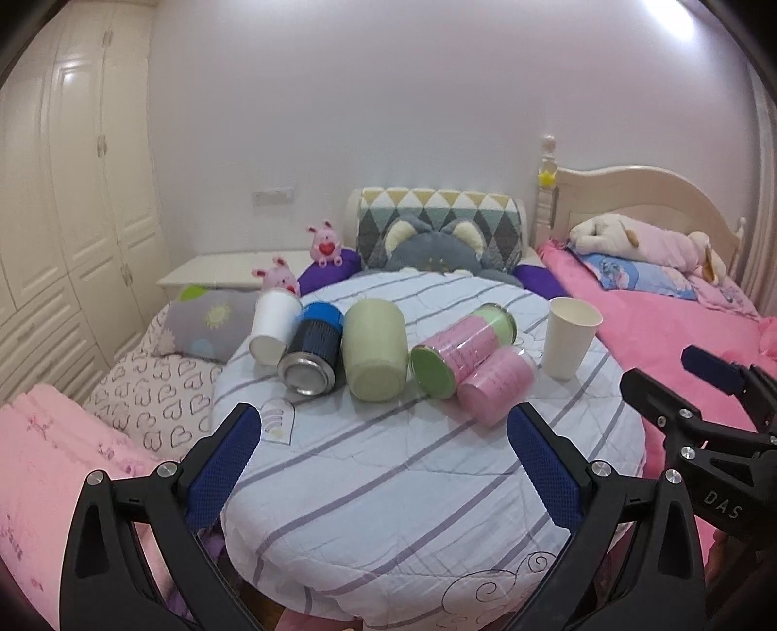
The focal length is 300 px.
Prompt: The arm sets a ruler down so it separates the white paper cup @ [272, 327] from the cream paper cup @ [569, 337]. Which side of the ruler is the white paper cup @ [272, 327] on in the image, right or left?
Response: left

Prompt: Turn this photo 90° to the right: does the white paper cup @ [272, 327] end up below or above the pink-and-green jar @ [461, 350]?
Response: above

Prompt: Once the photo is flipped left to right, which side of the frame holds the cream paper cup @ [569, 337], left or right?
Response: left

